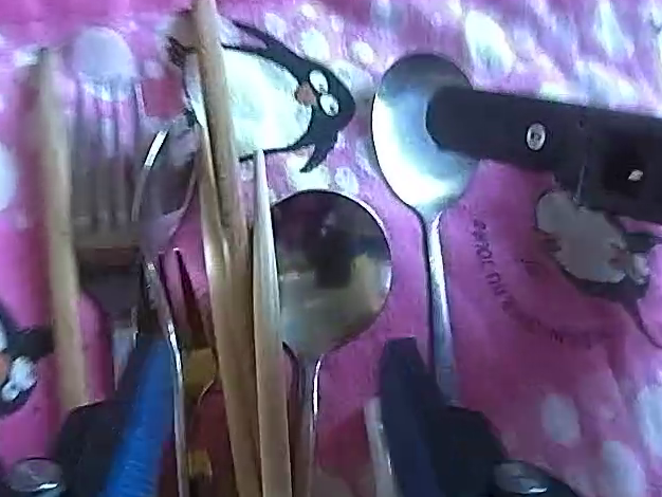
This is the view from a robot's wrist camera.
### The silver fork at pixel column 108, row 133 width?
0.018 m

### The silver fork at pixel column 108, row 133 is how far from the camera?
0.188 m

### Depth of the spoon at pixel column 425, row 176 from the viewer?
0.198 m

